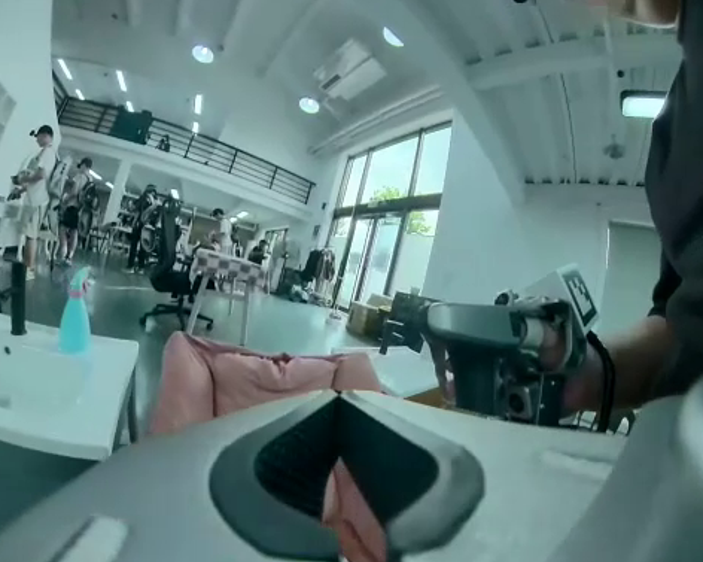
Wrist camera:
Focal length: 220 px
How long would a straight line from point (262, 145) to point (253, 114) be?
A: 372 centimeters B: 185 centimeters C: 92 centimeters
C
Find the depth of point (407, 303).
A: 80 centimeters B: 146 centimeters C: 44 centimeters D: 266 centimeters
D
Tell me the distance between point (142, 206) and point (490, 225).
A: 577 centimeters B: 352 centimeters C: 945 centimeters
A
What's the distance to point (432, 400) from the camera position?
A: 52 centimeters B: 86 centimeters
B
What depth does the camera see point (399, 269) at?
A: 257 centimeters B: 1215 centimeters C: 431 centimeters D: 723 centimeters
C
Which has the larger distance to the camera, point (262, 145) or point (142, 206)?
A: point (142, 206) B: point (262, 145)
B
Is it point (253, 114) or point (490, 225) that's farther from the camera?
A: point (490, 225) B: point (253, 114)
B
